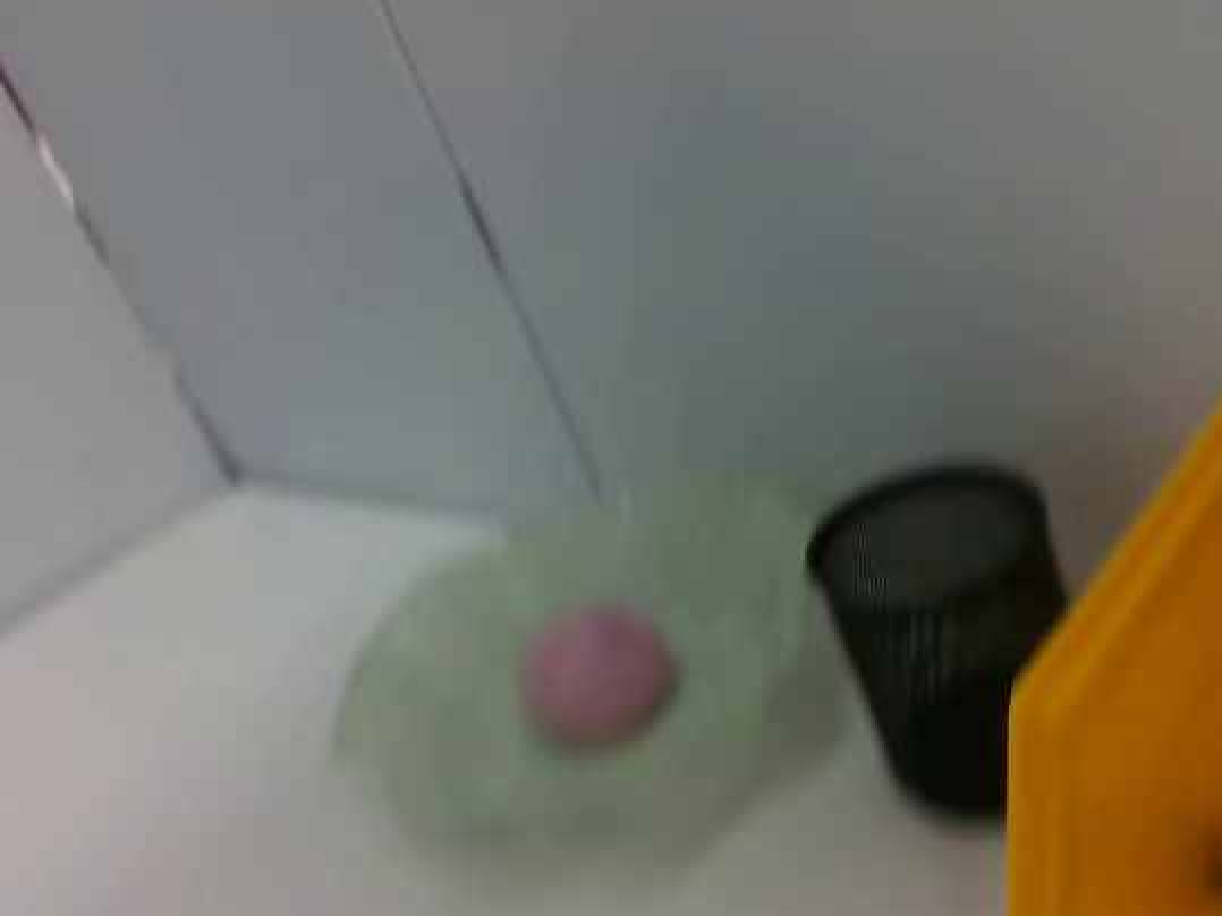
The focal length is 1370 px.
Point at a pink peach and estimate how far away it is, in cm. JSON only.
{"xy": [597, 679], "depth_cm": 56.5}
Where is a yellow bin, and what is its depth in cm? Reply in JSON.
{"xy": [1202, 756], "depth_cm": 42.5}
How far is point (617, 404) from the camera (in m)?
0.681
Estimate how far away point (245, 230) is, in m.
0.802
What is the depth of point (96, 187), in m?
0.884
